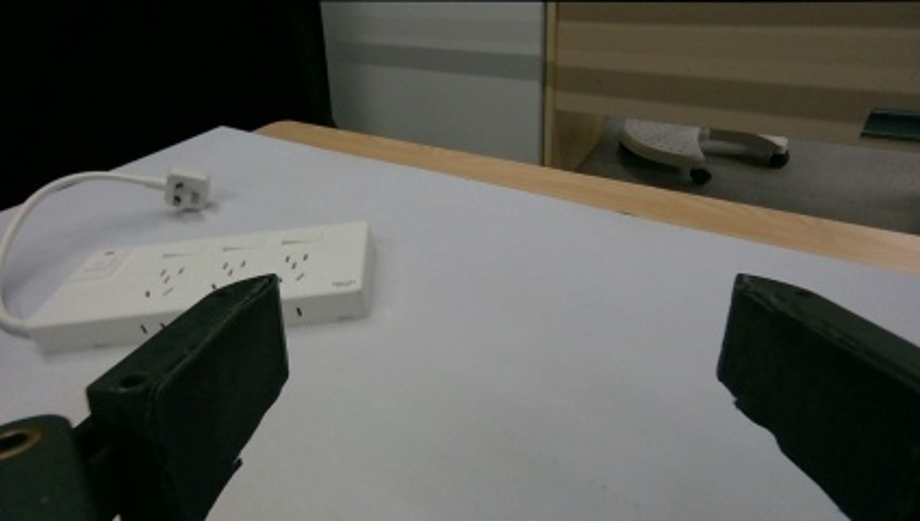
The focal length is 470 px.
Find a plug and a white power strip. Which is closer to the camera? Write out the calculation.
Plug: pixel (187, 183), depth ≈ 43.6 cm
White power strip: pixel (133, 287), depth ≈ 31.8 cm
Depths: 31.8 < 43.6
Answer: white power strip
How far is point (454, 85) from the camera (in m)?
1.592
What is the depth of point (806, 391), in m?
0.074
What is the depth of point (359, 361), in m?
0.280
